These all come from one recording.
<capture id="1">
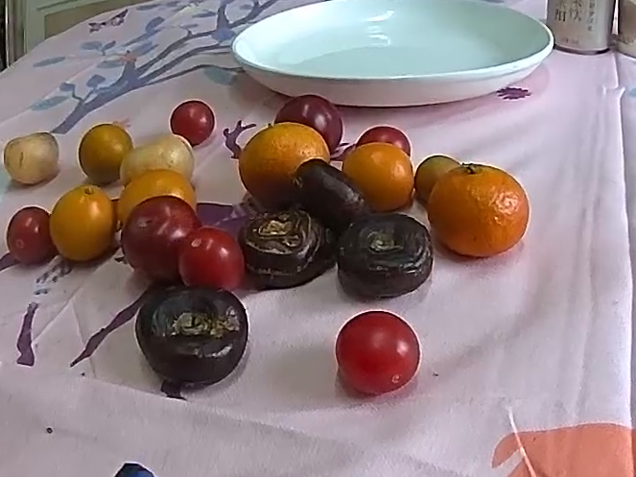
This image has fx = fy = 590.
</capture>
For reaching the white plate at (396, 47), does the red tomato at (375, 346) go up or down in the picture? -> Up
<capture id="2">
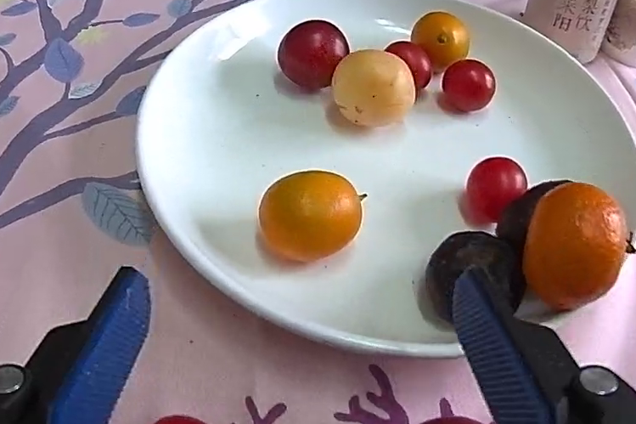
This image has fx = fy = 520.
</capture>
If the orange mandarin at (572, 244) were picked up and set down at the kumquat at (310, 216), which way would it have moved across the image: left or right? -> Left
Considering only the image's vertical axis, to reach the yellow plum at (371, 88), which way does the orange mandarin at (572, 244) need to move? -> Up
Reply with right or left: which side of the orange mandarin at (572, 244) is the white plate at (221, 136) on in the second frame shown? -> Left
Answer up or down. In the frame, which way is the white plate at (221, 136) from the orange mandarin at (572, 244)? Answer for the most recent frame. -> Up
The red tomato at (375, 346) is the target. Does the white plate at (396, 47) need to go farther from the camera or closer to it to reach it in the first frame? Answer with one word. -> Closer
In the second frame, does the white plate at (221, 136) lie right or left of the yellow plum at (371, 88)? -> Left
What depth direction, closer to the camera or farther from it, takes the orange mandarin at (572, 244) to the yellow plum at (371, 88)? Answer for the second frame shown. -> Farther
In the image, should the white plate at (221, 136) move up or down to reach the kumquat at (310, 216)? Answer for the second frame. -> Down
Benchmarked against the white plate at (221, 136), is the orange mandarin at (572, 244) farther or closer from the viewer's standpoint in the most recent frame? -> Closer
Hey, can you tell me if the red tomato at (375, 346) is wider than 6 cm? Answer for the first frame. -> No
